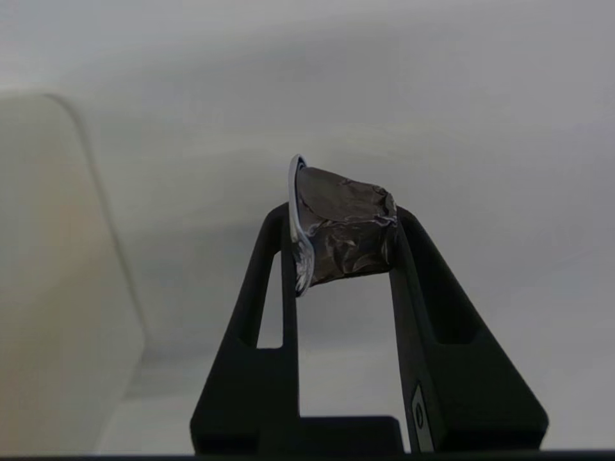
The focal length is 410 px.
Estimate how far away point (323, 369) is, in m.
0.185
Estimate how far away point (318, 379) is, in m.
0.187
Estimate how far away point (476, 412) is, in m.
0.064
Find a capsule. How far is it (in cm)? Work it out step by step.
Pixel: (343, 234)
Edge pixels: (291, 228), (396, 226)
Apparent size = √((396 − 291)² + (228 − 226)²) = 105 px
Physical size ≈ 2.6 cm
Distance from the camera = focal length × physical size / apparent size = 410 × 2.6 / 105 = 10.2 cm
